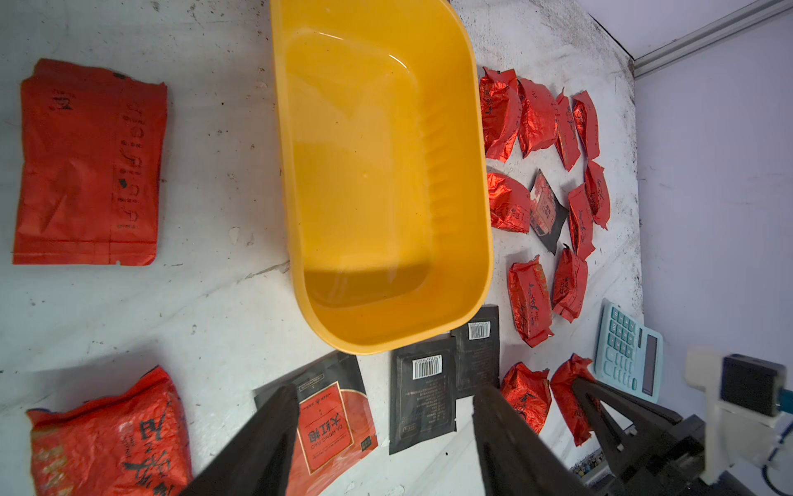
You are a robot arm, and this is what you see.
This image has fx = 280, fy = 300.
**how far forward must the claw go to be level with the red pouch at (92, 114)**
9.8 cm.

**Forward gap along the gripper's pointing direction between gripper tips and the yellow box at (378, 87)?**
Roughly 23.0 cm.

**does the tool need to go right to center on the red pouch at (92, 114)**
no

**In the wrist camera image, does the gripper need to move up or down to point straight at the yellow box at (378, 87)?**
It's up.

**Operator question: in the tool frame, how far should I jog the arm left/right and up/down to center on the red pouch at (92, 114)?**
You'd move 15.8 cm left and 7.9 cm up.

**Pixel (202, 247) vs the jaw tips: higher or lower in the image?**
Pixel (202, 247) is higher in the image.

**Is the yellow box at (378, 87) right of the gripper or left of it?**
Hmm, left.

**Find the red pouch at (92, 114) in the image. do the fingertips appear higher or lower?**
In the image, the fingertips appear lower than the red pouch at (92, 114).

